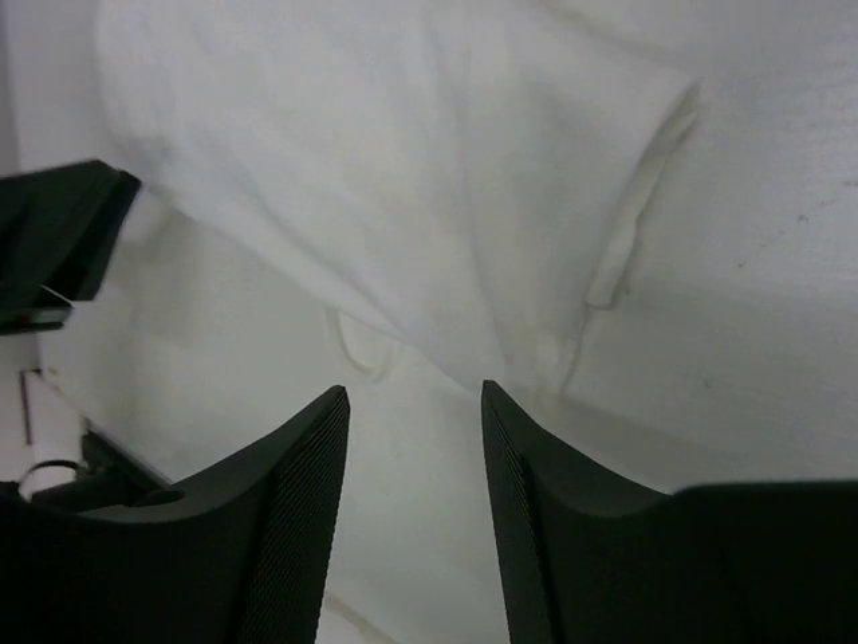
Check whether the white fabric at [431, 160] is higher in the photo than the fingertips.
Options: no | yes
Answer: yes
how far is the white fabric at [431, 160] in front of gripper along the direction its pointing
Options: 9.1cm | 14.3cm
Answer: 9.1cm
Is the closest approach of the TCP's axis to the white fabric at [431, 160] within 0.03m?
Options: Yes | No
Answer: Yes
